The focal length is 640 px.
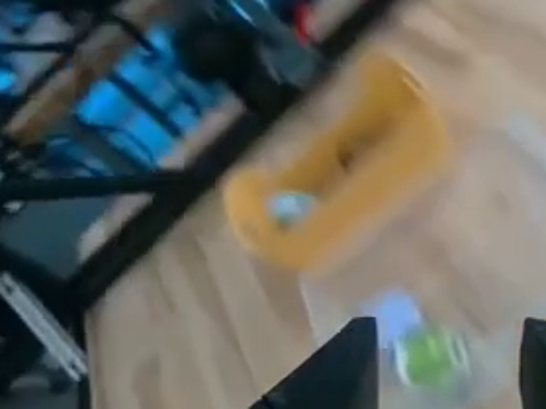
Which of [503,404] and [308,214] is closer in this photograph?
[503,404]

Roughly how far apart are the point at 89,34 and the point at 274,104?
782 millimetres

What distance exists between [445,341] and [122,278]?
1.589 feet

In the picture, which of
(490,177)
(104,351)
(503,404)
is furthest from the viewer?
(104,351)

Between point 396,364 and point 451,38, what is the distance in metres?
0.359

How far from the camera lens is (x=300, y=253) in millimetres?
540

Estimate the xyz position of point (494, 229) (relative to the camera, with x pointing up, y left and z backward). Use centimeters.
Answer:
(-1.8, -16.2, -45.0)

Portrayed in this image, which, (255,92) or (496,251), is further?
(255,92)

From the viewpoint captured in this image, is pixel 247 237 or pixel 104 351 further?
pixel 104 351

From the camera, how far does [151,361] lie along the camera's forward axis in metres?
0.652

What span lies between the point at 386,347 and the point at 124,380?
0.319 metres

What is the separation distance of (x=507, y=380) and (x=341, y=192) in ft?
0.695

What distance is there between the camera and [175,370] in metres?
0.613

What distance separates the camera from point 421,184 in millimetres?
534

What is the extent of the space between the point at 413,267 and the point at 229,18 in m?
0.395

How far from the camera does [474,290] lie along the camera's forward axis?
430 millimetres

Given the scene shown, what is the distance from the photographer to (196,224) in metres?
0.759

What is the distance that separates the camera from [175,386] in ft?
1.958

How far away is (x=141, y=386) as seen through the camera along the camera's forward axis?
634 mm

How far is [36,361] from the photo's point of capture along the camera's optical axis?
2.663ft

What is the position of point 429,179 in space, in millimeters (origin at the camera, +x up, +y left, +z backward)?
(22, -133, -532)

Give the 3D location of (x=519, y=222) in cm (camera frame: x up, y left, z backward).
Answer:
(-1.2, -17.8, -43.8)

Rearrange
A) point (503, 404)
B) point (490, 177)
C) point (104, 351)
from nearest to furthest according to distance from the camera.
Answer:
point (503, 404)
point (490, 177)
point (104, 351)
